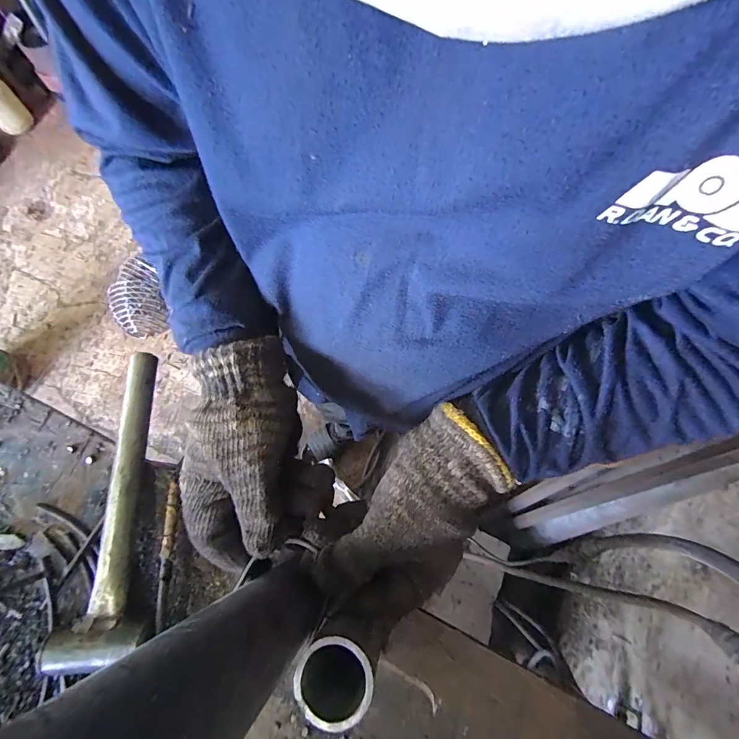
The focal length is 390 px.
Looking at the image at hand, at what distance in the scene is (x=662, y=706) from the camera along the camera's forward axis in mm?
566

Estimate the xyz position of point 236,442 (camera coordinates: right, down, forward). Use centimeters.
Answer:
(-8.7, 4.8, 25.4)

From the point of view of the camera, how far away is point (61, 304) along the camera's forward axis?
4.809 feet

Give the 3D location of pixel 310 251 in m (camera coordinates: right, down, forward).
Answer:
(-0.039, -0.077, 0.253)

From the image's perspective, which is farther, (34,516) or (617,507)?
(617,507)

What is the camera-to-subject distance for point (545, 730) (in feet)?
0.887

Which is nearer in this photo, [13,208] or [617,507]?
[617,507]

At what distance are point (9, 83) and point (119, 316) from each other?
1.465 metres

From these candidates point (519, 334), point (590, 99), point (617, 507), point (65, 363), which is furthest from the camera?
point (65, 363)

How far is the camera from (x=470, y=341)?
0.796ft

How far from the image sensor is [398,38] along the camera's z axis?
14.3 cm

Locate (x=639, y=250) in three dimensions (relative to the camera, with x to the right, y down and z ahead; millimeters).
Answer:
(112, -49, 159)

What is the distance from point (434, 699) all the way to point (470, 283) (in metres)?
0.291

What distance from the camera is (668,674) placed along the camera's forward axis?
1.914 ft

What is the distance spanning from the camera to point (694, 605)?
597 millimetres

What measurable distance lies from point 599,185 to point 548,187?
0.018 meters

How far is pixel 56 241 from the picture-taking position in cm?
157.9

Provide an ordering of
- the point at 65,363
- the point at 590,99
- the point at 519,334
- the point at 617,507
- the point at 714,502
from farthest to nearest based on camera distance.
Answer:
the point at 65,363 > the point at 617,507 > the point at 714,502 > the point at 519,334 > the point at 590,99

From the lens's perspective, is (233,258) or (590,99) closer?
(590,99)

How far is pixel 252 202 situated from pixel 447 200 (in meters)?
0.116

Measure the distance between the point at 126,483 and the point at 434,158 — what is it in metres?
0.330

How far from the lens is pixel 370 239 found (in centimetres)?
22.9

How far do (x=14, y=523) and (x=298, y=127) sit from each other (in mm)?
396
